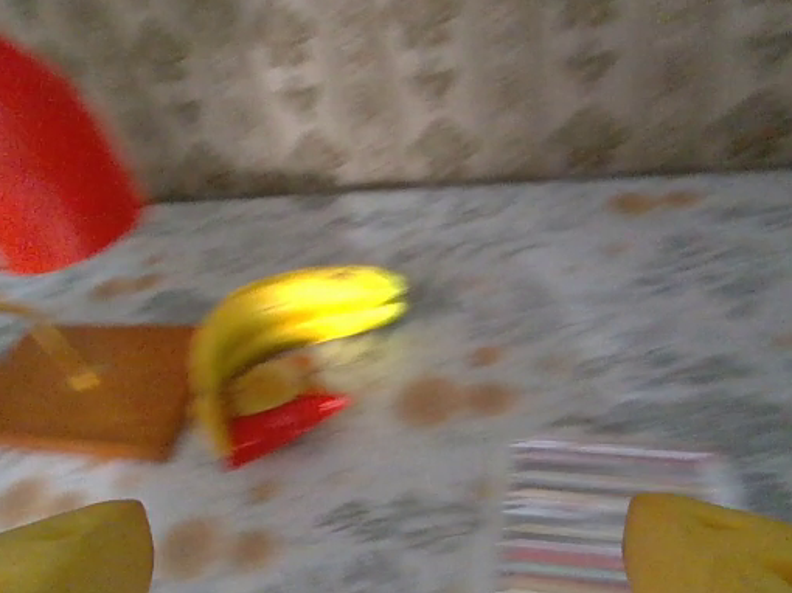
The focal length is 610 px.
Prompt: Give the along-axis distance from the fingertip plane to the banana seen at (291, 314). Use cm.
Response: 32.2

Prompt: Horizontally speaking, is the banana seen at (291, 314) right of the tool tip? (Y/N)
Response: N.

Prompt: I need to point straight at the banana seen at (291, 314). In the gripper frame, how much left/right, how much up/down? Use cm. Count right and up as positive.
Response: [-6.3, -12.4]

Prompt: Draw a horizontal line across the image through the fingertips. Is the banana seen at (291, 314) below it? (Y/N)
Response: N.

